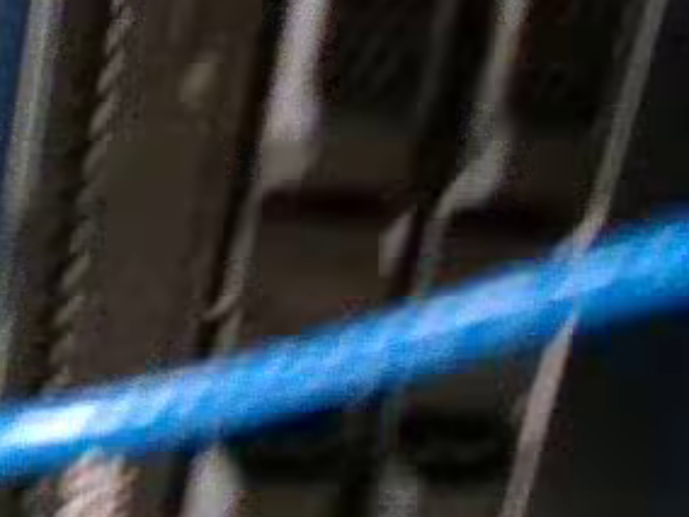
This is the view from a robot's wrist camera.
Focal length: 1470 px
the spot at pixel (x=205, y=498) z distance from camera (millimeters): 203
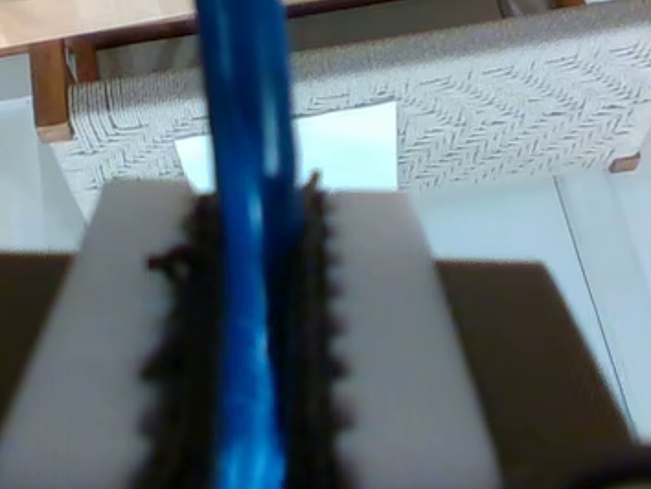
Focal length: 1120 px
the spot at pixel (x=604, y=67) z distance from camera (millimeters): 1348
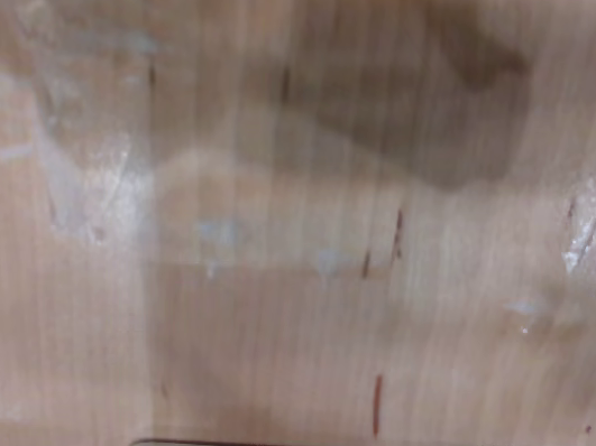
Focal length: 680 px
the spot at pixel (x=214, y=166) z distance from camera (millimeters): 114
